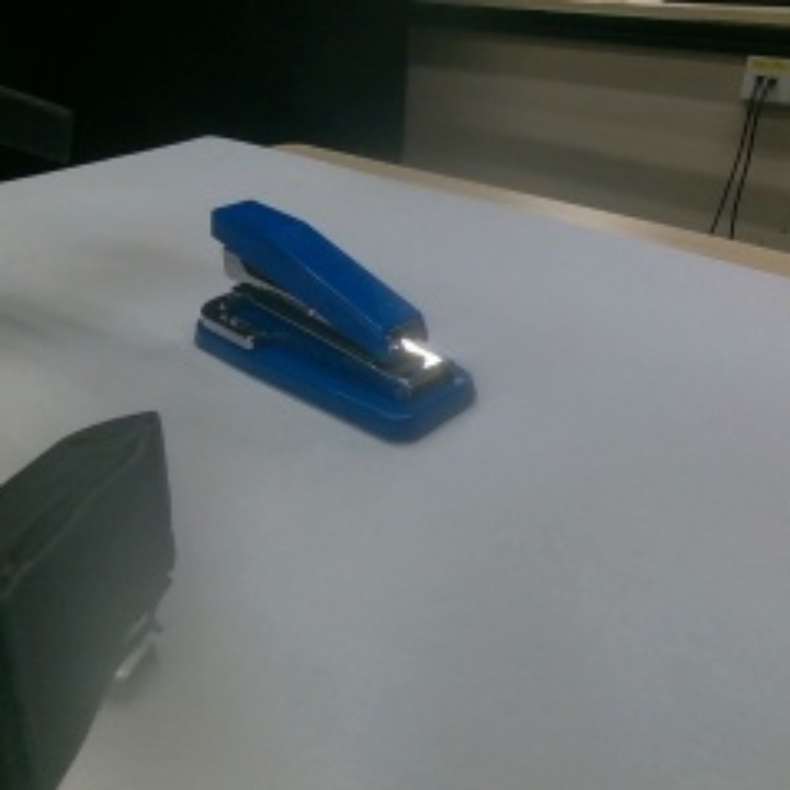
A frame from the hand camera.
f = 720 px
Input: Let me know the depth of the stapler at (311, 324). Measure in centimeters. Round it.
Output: About 30cm.
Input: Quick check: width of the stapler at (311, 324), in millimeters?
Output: Maybe 59mm.
